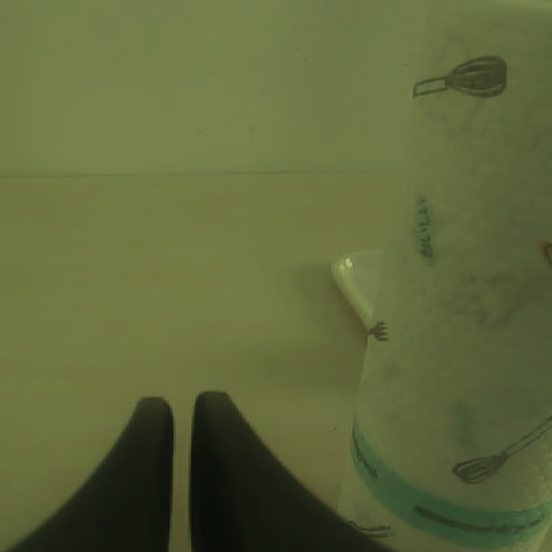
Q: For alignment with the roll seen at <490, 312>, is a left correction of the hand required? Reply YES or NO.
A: NO
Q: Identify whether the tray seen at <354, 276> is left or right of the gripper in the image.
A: Right
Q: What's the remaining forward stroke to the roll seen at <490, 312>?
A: 3.2 inches
